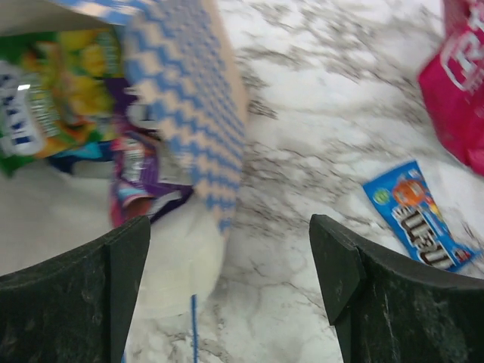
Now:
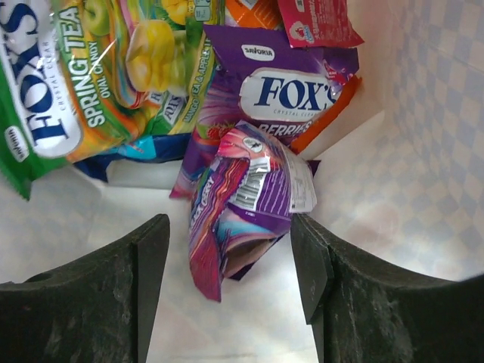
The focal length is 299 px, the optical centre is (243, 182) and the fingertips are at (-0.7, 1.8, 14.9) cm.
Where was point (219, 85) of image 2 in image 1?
[117, 111]
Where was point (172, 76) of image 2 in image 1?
[99, 105]
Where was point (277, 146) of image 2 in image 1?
[153, 142]
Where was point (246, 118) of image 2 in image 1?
[134, 128]
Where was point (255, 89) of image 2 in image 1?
[137, 110]
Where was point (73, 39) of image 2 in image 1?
[35, 89]
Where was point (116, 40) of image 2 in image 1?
[60, 88]
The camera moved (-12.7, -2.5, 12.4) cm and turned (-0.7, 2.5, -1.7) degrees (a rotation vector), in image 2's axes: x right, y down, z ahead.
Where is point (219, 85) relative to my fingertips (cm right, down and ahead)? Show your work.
Match in image 1: (117, 111)
Lens distortion: small
Corrected for the turn = (117, 111) rotated by (0.7, -2.5, 1.7) degrees = (103, 102)
Shift in x = 103 - 219 = -116 px
Pixels from centre = 103 - 243 = -140 px
Depth = (focal length * move right - pixels from centre * move ahead) / shift = (299 * (-12.7) - (-140) * 12.4) / (-116) = (-3797.3 - (-1736)) / (-116) = -2061.3 / (-116) = 17.8 cm
Right of the camera = (x - centre x) * depth / focal length = (219 - 243) * 17.8 / 299 = -1.4 cm
Down from the camera = (y - centre y) * depth / focal length = (85 - 182) * 17.8 / 299 = -5.8 cm
From the fingertips = (right, down, depth) - fingertips = (-1.4, -5.8, 17.8) - (-0.7, 1.8, 14.9) = (-0.7, -7.6, 2.9) cm
Is that point where the fingertips would close? no
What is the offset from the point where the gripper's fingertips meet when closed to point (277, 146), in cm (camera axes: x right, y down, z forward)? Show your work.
Match in image 1: (153, 142)
Lens distortion: small
Corrected for the turn = (153, 142) rotated by (0.7, -2.5, 1.7) degrees = (140, 135)
Shift in x = 140 - 277 = -137 px
Pixels from centre = 140 - 243 = -103 px
Depth = (focal length * move right - pixels from centre * move ahead) / shift = (299 * (-12.7) - (-103) * 12.4) / (-137) = (-3797.3 - (-1277.2)) / (-137) = -2520.1 / (-137) = 18.4 cm
Right of the camera = (x - centre x) * depth / focal length = (277 - 243) * 18.4 / 299 = 2.1 cm
Down from the camera = (y - centre y) * depth / focal length = (146 - 182) * 18.4 / 299 = -2.2 cm
From the fingertips = (right, down, depth) - fingertips = (2.1, -2.2, 18.4) - (-0.7, 1.8, 14.9) = (2.8, -4.0, 3.5) cm
Is that point where the fingertips would close? no
